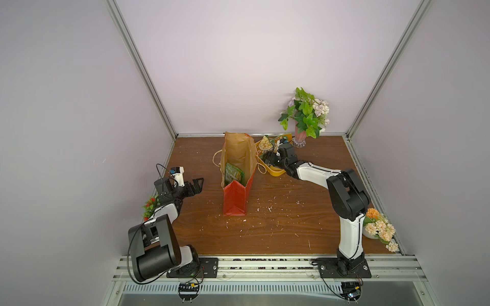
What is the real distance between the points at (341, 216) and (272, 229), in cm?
37.5
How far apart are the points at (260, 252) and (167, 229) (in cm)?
47.9
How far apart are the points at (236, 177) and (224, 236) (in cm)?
29.5
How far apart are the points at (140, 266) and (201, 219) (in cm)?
47.2
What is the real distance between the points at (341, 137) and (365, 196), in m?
0.778
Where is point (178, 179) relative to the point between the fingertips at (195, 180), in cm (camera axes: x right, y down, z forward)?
-4.4, -1.7, -10.2
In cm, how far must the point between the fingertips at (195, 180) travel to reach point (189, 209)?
15.6
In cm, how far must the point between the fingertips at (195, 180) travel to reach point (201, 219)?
19.0
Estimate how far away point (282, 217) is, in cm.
88.7
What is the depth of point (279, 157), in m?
0.893
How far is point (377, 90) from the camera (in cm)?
97.7
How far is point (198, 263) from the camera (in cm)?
69.3
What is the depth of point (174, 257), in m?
0.434
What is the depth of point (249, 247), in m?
0.805
